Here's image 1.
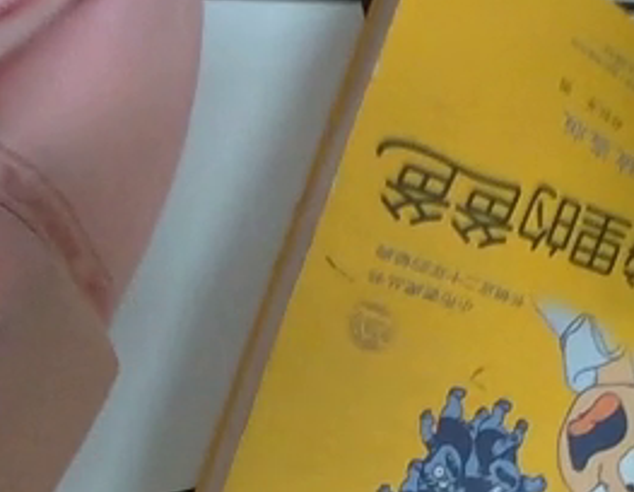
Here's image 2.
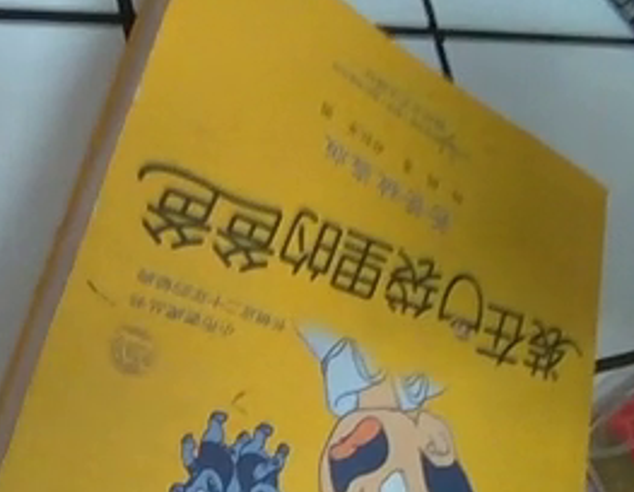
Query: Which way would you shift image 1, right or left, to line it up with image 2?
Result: left
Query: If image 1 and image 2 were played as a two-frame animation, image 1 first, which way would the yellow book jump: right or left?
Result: left
